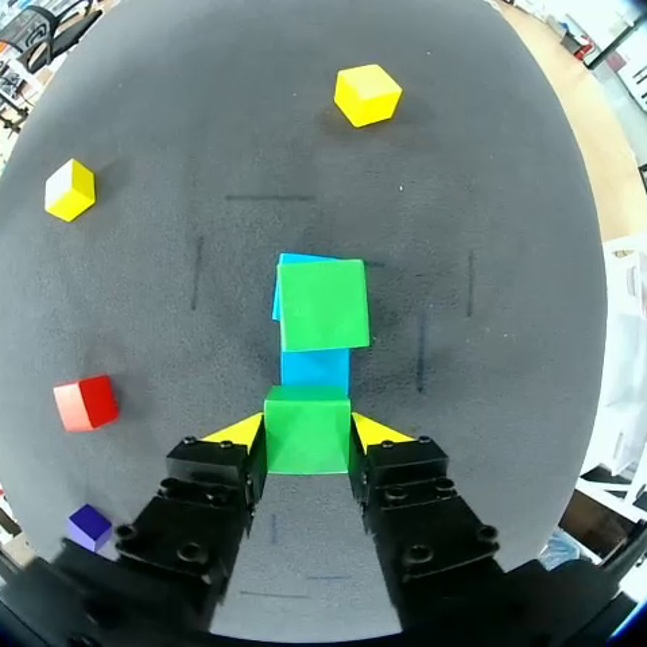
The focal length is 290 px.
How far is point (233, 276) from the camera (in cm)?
15.0
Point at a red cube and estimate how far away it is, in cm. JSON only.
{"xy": [85, 401], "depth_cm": 11.8}
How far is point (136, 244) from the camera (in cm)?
14.9
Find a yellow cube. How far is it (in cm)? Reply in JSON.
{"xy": [367, 97], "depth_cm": 12.9}
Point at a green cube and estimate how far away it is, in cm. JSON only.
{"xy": [322, 295], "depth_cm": 9.4}
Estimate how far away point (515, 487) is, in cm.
14.7
